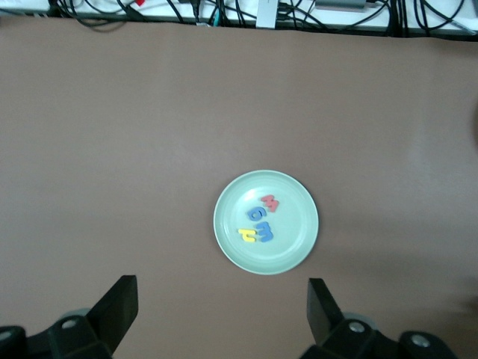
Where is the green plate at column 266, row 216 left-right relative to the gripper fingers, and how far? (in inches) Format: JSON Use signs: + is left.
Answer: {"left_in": -2.3}
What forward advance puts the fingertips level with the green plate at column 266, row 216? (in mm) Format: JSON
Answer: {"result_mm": 408}
